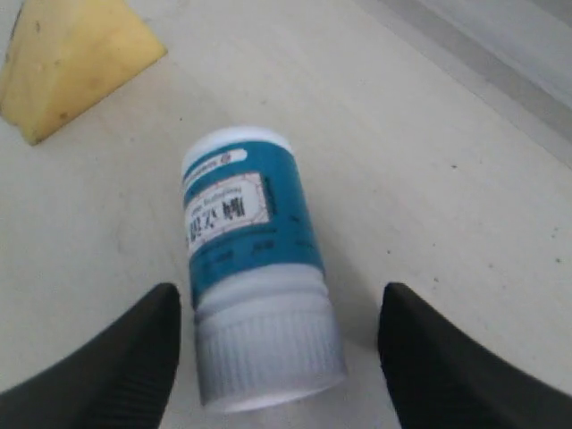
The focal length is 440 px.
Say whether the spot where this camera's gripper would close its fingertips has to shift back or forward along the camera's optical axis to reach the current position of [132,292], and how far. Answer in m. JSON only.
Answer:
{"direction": "forward", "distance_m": 0.026}

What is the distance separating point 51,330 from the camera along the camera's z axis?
14.2cm

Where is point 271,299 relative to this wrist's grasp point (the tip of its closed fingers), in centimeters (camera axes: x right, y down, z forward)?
(-0.2, -0.8, -1.9)

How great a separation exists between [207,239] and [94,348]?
3.8 cm

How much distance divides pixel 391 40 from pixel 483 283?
115 mm

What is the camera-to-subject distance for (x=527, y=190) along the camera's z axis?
154 mm

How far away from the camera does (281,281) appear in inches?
4.02

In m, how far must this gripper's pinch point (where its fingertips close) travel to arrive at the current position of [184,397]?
0.039

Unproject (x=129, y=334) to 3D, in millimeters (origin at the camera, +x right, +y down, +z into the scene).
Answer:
(-30, 27, 87)

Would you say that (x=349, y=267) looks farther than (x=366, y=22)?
No

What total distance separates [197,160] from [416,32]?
0.128 m

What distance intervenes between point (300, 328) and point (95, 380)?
0.144 feet

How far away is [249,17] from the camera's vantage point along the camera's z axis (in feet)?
0.704

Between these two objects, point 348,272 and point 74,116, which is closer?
point 348,272

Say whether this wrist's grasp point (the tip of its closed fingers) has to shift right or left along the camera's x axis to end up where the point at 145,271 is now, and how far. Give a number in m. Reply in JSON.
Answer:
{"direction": "left", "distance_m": 0.046}

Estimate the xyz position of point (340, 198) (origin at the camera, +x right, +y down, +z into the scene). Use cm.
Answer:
(2.0, 0.1, 15.9)

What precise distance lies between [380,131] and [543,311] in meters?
0.082

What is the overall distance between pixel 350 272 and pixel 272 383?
0.058 m

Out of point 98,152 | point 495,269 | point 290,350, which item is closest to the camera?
point 290,350

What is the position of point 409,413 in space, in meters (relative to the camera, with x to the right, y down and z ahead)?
(0.028, 0.048, 0.098)

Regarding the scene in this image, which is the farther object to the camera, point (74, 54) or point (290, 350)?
point (74, 54)

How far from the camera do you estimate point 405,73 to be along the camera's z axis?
0.615 ft

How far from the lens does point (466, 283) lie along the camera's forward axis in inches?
5.47

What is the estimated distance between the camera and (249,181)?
4.60 inches

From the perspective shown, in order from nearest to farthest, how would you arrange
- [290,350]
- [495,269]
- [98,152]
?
[290,350] < [495,269] < [98,152]

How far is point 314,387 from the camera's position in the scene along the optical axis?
9.8 centimetres

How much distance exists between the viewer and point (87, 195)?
167mm
